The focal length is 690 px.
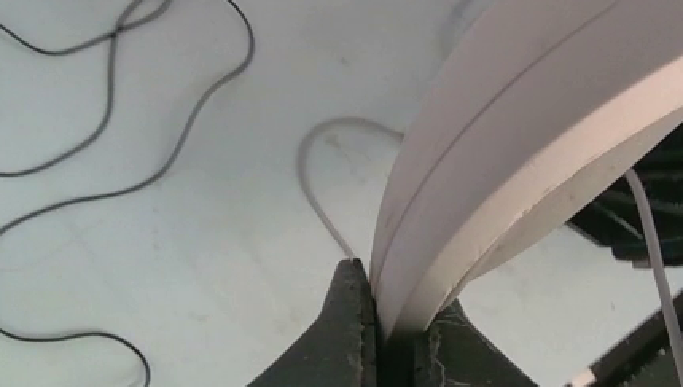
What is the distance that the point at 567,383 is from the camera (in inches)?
20.95

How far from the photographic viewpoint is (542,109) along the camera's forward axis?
0.09 meters

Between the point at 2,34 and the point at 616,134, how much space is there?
0.56 meters

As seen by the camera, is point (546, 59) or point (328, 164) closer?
point (546, 59)

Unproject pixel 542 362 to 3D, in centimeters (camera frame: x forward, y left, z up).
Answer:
(53.3, -16.1, -13.5)

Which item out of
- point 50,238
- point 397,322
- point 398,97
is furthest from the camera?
point 398,97

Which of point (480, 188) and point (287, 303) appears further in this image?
point (287, 303)

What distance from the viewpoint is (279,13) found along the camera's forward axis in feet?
1.90

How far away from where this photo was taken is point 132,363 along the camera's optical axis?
19.81 inches

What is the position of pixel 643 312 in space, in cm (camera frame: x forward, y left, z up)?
(55.2, -25.5, -10.1)

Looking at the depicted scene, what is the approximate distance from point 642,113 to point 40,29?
55.8 centimetres

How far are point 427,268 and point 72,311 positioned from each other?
18.21 inches

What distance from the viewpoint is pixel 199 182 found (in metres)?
0.54

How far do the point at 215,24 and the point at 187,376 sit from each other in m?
0.28

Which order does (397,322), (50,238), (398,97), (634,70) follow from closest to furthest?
(634,70) → (397,322) → (50,238) → (398,97)

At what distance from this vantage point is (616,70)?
81mm

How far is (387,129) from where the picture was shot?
1.856ft

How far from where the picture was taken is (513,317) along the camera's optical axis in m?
0.54

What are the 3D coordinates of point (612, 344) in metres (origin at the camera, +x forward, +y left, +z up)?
(0.543, -0.223, -0.125)

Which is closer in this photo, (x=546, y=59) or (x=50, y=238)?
(x=546, y=59)

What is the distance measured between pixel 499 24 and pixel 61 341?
1.547 ft

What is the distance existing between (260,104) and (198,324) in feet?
0.58

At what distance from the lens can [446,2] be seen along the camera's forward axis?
601mm
